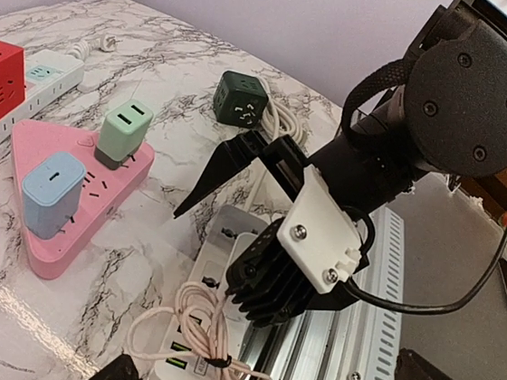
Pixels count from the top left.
Input: Sweeping right in the camera image, does the gripper travel toward or away from the white power strip @ (53,72)? Return JSON.
Output: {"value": "away from"}
Input: Compared with the right side of the image, does the left side show more or less of the pink socket block @ (37,140)? Return JSON.
Output: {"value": "more"}
